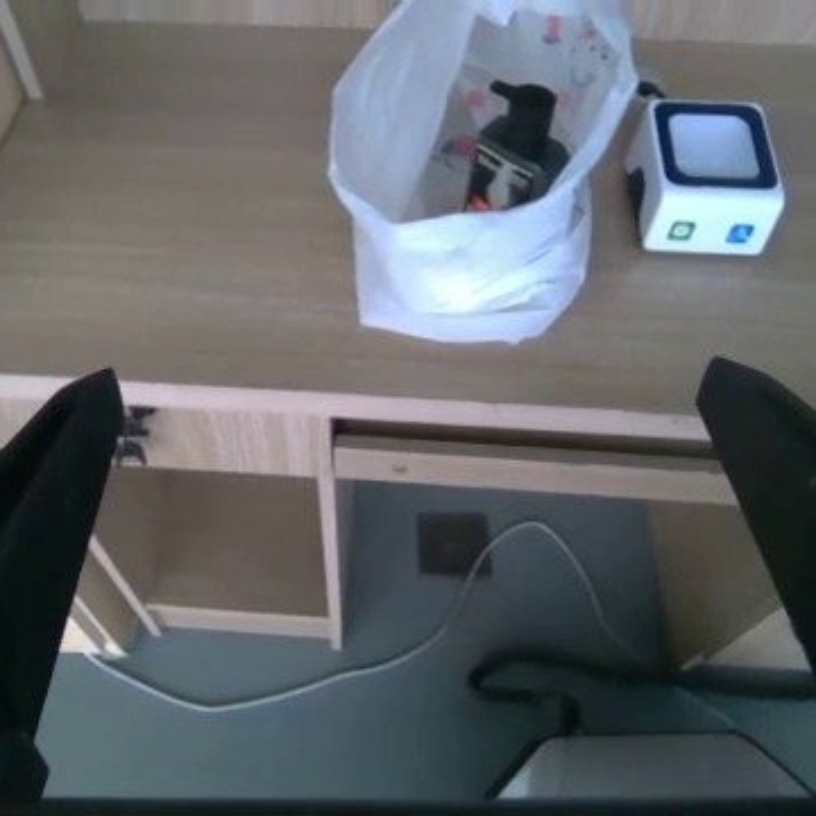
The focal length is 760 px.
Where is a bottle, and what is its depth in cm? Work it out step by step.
Position in the image: (522, 157)
Edges: (480, 143), (567, 159)
Apparent size = √((567 - 480)² + (159 - 143)²) = 88 px
True size ≈ 5.8 cm
Distance = focal length × true size / apparent size = 760 × 5.8 / 88 = 50.1 cm
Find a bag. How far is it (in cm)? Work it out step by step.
Position in the image: (470, 275)
Edges: (329, 171), (588, 171)
Apparent size = 588 - 329 = 259 px
True size ≈ 16.6 cm
Distance = focal length × true size / apparent size = 760 × 16.6 / 259 = 48.7 cm
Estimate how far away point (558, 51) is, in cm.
62.0
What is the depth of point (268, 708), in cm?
105.2
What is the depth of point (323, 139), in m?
0.663
